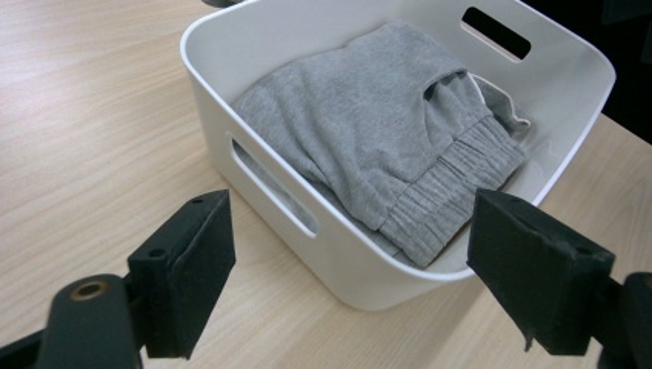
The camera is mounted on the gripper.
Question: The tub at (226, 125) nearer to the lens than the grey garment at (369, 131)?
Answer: yes

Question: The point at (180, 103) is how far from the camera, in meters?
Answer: 0.279 meters

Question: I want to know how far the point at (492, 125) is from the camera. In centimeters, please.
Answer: 25.0 centimeters

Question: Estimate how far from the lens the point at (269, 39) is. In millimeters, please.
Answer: 242 millimeters

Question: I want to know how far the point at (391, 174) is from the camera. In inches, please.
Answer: 9.2 inches

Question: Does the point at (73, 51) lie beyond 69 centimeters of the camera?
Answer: no

